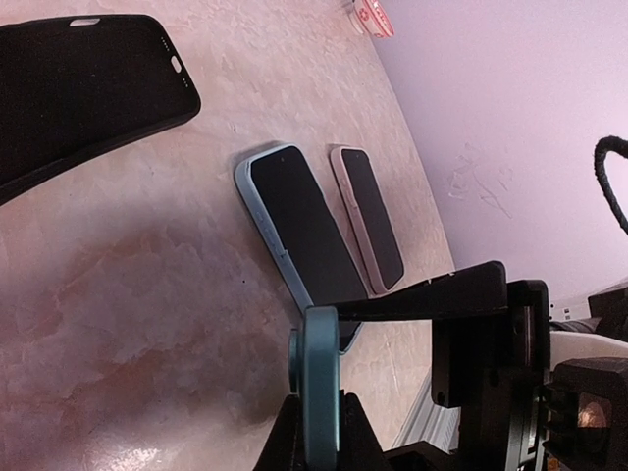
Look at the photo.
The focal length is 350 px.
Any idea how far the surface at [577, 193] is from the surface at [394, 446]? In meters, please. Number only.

0.65

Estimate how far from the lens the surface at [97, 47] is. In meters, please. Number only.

0.13

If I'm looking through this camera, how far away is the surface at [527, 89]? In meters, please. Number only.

0.61

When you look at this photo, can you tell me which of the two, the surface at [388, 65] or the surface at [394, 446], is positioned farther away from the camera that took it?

surface at [388, 65]

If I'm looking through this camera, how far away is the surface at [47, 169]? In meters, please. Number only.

0.11

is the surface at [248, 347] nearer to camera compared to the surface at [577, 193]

yes

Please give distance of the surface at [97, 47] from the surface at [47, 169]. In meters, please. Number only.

0.07

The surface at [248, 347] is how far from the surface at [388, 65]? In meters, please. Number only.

0.78

